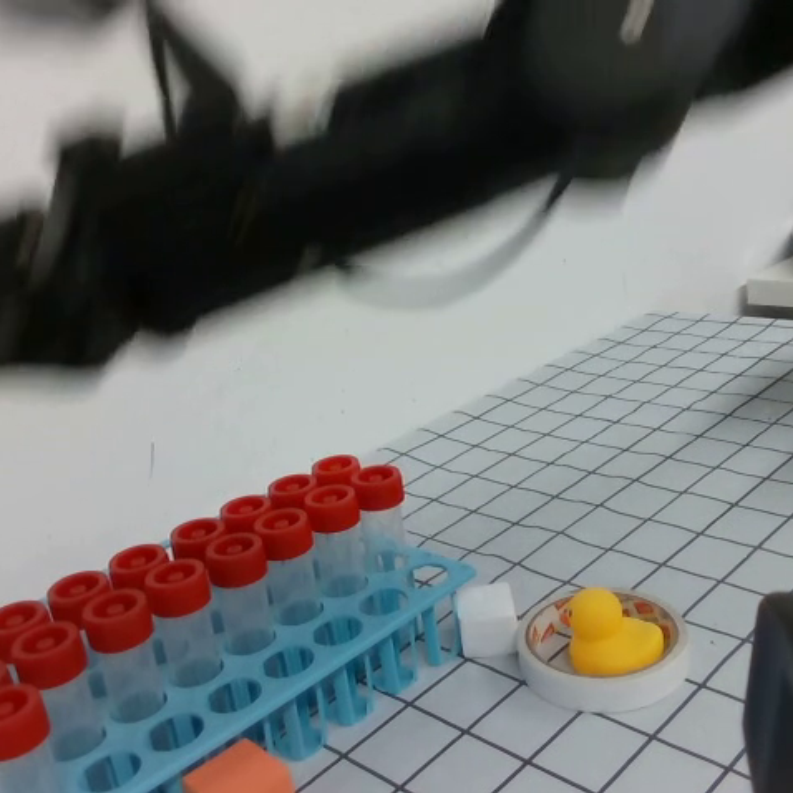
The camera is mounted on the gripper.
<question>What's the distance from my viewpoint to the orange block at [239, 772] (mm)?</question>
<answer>451 mm</answer>
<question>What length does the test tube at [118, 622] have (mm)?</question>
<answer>64 mm</answer>
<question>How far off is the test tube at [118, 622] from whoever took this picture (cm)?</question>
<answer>45.1 cm</answer>
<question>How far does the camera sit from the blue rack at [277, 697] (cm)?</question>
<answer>48.4 cm</answer>
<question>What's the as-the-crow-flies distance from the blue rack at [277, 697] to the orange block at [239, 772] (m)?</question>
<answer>0.042 m</answer>
